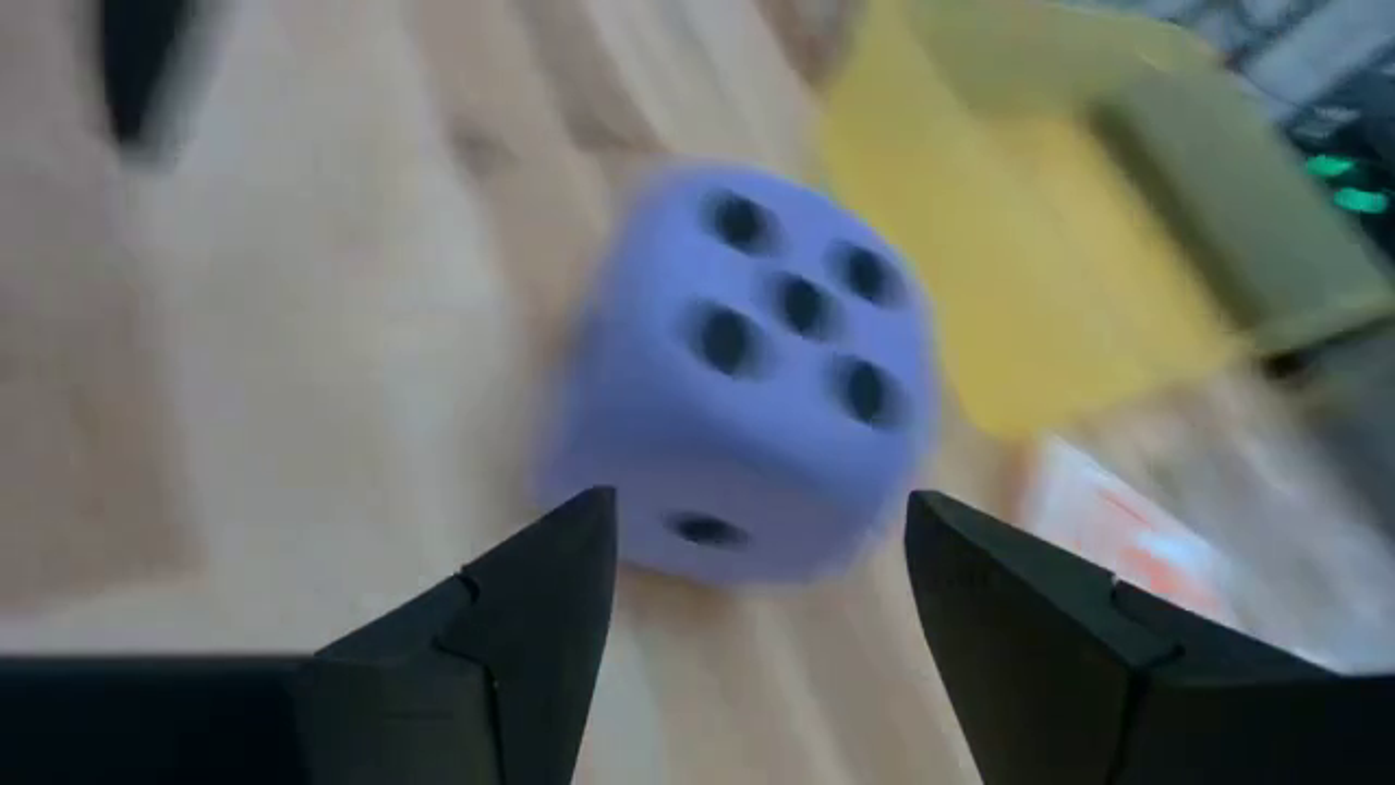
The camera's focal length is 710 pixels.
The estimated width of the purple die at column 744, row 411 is eight centimetres.
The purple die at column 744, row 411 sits fourteen centimetres from the camera.
